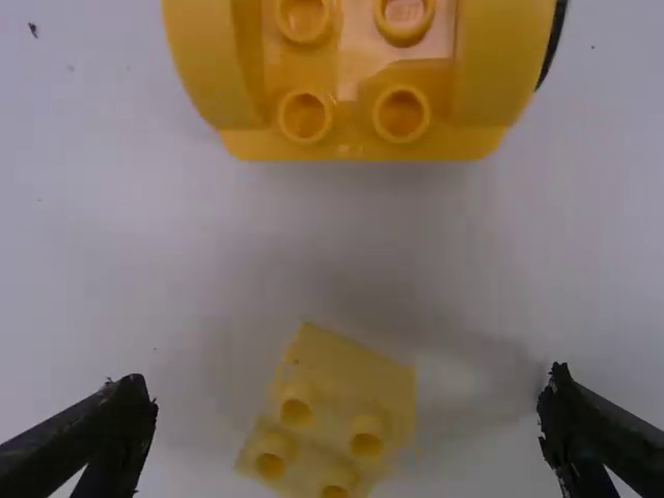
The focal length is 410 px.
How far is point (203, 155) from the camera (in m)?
0.097
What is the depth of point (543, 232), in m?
0.090
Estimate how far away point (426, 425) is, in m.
0.109
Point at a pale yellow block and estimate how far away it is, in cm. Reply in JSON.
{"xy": [335, 416], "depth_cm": 8.9}
